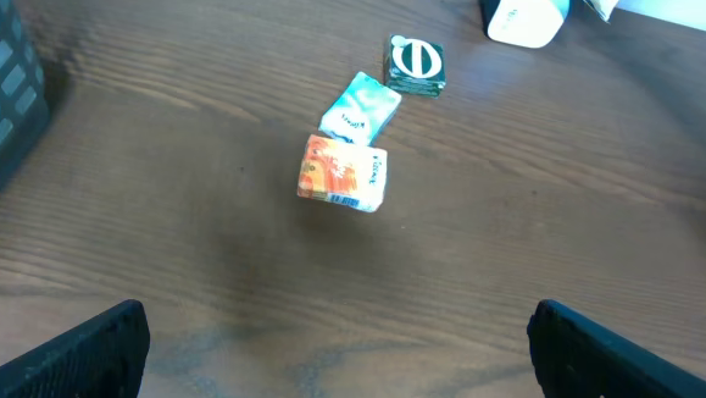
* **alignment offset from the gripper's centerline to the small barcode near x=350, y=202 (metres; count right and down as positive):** (+0.013, +0.094)
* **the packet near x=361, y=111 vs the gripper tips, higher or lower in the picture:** higher
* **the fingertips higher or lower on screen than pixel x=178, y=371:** higher
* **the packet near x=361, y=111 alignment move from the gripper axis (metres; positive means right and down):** (+0.024, +0.032)
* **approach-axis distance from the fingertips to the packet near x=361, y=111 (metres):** 0.299
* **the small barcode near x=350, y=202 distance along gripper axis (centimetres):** 23.4
